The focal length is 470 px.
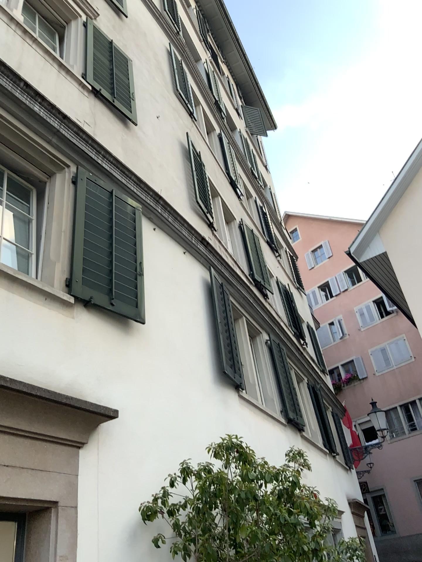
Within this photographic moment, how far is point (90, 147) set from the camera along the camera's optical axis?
173 inches

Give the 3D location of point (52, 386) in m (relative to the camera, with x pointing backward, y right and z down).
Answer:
(-3.04, -1.03, 0.69)

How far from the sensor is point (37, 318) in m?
3.17

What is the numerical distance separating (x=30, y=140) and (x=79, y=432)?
241cm

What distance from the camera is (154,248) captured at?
4.87 meters

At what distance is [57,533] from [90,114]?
12.6 feet

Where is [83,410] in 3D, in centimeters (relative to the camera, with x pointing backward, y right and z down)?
(-306, -83, 85)

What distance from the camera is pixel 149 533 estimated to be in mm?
3246

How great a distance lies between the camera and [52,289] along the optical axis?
3428 mm

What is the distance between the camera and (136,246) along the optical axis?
4473 millimetres

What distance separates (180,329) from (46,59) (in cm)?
294

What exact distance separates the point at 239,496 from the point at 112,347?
1.46 meters

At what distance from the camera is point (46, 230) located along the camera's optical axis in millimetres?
3816

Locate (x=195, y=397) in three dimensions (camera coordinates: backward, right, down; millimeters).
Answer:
(-4629, -159, 1158)

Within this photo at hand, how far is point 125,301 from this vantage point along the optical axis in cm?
395

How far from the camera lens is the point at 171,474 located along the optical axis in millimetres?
3727

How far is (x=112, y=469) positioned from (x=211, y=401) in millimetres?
1807

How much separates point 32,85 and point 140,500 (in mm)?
3532
